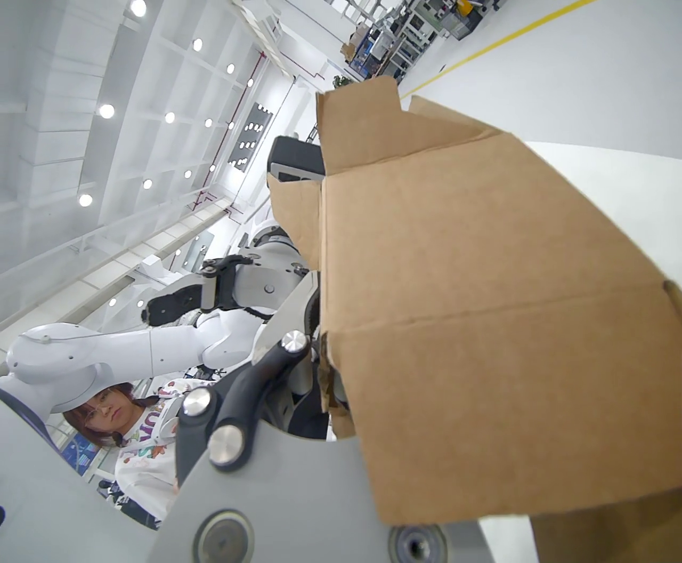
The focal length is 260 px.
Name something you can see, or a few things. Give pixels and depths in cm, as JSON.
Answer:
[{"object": "cardboard", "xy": [479, 320], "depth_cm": 6.4}]

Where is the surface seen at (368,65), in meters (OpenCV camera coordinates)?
(0.580, -3.332, 4.099)

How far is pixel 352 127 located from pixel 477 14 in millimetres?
3939

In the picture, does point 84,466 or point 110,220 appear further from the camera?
point 110,220

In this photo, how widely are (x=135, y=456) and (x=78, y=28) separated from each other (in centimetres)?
464.0

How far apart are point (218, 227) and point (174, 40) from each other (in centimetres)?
357.1

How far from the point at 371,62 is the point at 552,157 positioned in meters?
4.91

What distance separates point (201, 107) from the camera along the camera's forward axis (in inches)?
210.97

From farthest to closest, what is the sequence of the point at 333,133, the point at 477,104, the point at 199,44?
the point at 199,44, the point at 477,104, the point at 333,133

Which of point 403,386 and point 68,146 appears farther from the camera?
point 68,146

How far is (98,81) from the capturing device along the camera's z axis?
3303mm

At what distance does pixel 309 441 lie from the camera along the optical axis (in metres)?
0.06

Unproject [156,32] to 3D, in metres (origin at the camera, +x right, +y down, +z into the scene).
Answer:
(-2.637, -3.481, 3.485)

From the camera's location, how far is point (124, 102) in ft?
12.27

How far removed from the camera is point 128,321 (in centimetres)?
476.3

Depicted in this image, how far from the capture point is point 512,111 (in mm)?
1381

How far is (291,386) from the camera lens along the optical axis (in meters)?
0.08

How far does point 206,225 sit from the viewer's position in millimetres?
6206
